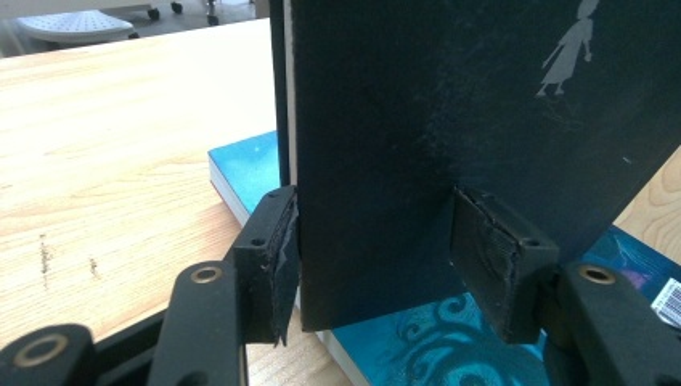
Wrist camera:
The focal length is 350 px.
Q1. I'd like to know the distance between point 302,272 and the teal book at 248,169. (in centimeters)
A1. 11.0 centimeters

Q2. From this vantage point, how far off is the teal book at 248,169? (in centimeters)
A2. 19.6 centimeters

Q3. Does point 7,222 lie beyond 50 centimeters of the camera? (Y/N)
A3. N

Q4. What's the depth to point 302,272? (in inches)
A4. 3.9 inches

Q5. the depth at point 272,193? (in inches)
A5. 3.6 inches

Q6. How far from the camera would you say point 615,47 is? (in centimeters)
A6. 7.8 centimeters

